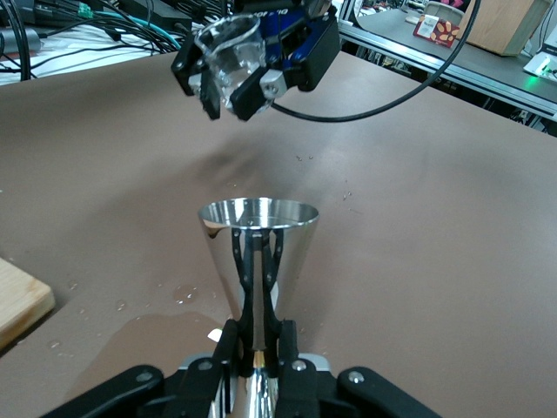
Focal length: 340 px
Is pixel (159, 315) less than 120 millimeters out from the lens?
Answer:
no
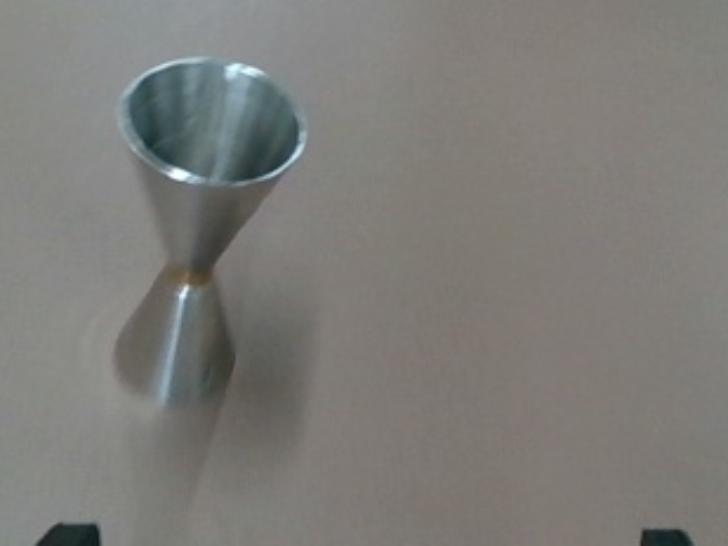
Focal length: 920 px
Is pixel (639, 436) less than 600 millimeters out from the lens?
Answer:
yes
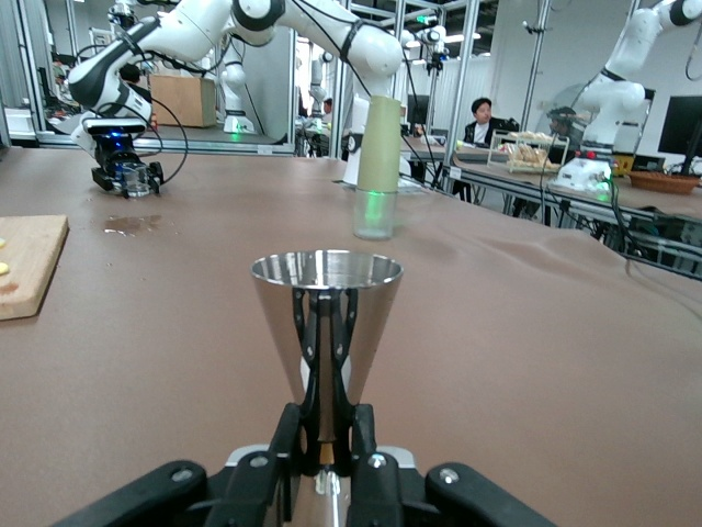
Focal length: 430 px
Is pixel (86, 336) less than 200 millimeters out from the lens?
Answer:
no
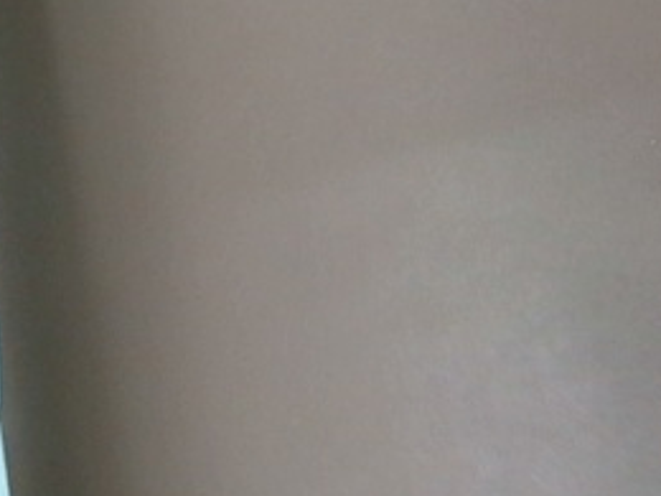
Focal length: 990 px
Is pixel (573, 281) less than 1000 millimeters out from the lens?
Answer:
yes
